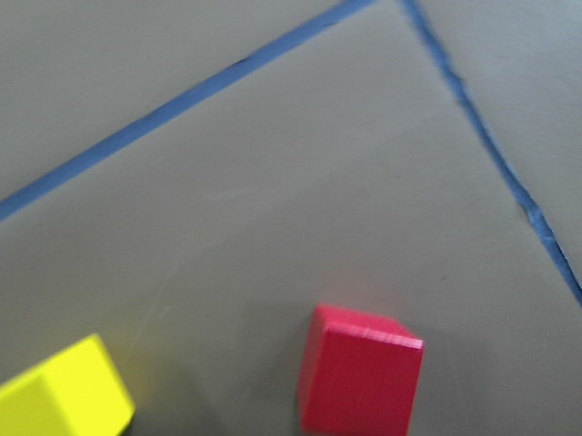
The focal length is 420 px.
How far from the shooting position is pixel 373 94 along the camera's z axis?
0.25m

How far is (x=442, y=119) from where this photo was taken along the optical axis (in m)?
0.25

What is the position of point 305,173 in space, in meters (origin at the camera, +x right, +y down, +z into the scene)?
(0.008, -0.028, 0.245)

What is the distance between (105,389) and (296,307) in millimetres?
109

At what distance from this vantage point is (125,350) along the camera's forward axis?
23.8 cm

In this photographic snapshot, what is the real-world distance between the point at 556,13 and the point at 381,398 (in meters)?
0.25

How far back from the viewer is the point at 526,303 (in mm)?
246

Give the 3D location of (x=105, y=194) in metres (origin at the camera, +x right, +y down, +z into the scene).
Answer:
(-0.106, -0.015, 0.242)

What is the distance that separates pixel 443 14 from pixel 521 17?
1.89 inches

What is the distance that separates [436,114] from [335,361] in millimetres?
153

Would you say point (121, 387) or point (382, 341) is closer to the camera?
point (382, 341)

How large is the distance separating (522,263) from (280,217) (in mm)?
144

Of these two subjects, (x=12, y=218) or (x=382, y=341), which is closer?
(x=382, y=341)

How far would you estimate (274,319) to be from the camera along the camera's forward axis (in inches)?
9.50

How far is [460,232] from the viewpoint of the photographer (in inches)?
9.71

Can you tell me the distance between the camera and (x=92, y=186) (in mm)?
242

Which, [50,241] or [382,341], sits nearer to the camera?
[382,341]

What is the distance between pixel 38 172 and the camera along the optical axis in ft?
0.79

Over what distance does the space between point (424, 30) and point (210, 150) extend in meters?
0.14

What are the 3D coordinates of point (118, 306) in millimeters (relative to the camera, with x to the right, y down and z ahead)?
(-98, 49, 239)

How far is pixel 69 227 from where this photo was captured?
0.789ft
